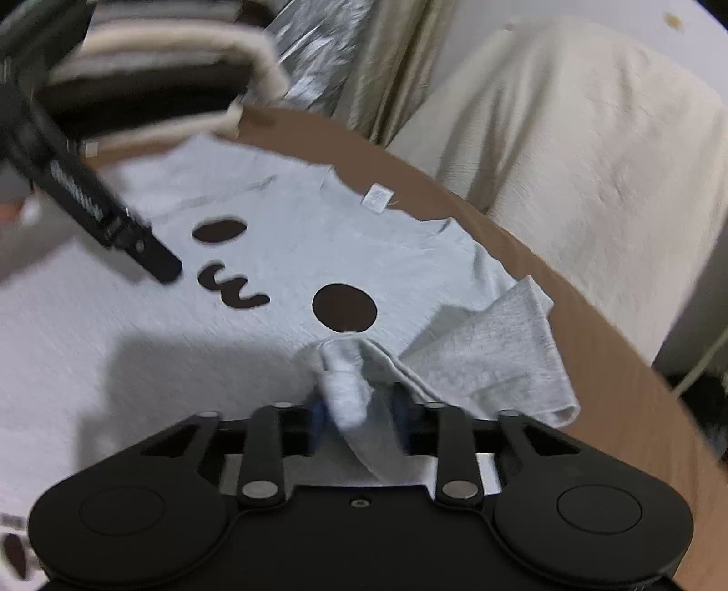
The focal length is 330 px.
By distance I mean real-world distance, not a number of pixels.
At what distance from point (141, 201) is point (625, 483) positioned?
0.35 metres

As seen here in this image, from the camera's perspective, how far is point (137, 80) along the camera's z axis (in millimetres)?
289

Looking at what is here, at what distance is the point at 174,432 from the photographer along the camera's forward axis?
0.08 metres

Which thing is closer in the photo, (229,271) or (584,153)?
(229,271)

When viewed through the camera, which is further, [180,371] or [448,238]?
[448,238]

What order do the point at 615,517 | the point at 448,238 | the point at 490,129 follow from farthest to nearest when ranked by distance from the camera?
1. the point at 490,129
2. the point at 448,238
3. the point at 615,517

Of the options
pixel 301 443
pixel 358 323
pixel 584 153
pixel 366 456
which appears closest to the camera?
pixel 301 443

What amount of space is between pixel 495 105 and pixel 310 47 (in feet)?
2.08

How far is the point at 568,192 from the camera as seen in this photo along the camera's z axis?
51.5cm

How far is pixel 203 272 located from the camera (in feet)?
0.71

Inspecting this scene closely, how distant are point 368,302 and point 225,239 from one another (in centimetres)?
12.2

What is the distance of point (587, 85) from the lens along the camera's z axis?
0.43 meters

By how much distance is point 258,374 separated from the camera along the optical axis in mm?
174

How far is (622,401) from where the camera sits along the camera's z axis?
270 mm

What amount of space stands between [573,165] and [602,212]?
0.10 meters

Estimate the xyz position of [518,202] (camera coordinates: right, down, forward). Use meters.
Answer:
(0.307, -0.227, 0.574)

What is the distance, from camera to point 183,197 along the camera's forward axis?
0.890 ft

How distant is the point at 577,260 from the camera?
53.7cm

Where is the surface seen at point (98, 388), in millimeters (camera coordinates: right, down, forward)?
(-130, 34, 134)

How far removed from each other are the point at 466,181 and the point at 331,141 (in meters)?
0.32

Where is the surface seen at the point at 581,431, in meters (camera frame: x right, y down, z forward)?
(0.180, 0.088, 0.221)

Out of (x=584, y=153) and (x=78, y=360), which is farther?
(x=584, y=153)

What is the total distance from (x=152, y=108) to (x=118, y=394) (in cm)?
41.4
